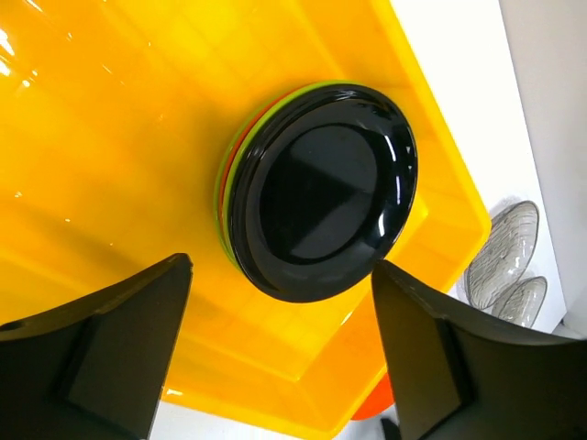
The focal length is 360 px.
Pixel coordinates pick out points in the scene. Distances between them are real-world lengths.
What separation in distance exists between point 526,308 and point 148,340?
0.66 metres

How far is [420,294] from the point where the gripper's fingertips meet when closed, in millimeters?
64

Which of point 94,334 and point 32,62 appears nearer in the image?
point 94,334

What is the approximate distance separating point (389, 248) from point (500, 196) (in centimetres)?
24.6

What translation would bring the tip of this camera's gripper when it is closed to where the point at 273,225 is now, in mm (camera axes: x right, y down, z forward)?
(-6, -16, 68)

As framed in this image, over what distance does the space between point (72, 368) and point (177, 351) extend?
18.1cm

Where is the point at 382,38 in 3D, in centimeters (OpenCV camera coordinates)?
(4.9, -10.1, 19.5)

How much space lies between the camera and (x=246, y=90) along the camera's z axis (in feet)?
0.73

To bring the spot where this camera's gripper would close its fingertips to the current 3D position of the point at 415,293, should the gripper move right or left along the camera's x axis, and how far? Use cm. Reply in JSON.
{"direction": "right", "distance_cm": 4.0}

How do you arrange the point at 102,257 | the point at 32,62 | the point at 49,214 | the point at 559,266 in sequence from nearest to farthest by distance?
the point at 32,62 < the point at 49,214 < the point at 102,257 < the point at 559,266

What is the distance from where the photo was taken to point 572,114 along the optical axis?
1.181 ft

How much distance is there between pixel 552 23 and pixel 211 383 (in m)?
0.40

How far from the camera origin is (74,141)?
184mm

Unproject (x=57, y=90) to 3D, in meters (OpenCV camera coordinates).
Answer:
(-0.114, -0.065, 0.173)

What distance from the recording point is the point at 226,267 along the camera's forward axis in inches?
10.21

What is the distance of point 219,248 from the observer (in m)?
0.25

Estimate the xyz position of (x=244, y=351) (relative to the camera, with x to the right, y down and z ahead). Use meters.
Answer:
(-0.041, 0.106, 0.298)

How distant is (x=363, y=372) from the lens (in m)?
0.32

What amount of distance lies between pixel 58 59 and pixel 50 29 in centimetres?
1.2

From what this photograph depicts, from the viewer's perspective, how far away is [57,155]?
18.2 cm

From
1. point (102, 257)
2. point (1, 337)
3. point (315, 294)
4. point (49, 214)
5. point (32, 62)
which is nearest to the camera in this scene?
point (1, 337)

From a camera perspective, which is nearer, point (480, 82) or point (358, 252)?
point (358, 252)

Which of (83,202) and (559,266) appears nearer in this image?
(83,202)

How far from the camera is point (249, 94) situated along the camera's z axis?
8.79 inches

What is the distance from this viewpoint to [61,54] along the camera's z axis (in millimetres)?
169

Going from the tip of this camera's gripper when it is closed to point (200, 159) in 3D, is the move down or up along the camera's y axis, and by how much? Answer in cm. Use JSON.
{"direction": "up", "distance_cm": 5.6}
